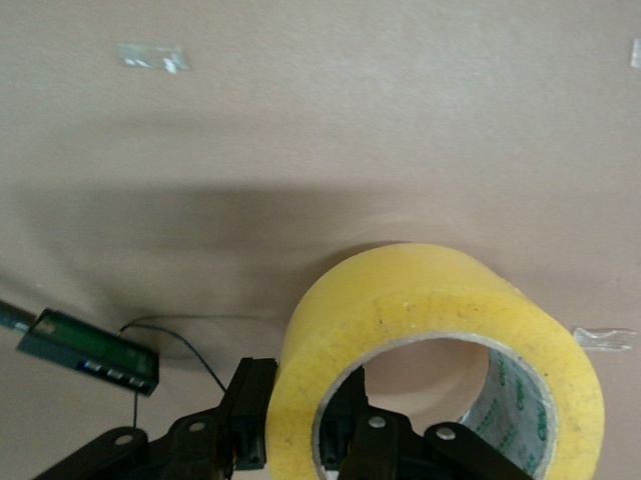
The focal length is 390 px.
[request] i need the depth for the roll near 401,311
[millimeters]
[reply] 106
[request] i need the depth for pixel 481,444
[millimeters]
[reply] 102
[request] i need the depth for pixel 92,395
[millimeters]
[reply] 200
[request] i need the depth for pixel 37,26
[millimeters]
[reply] 154
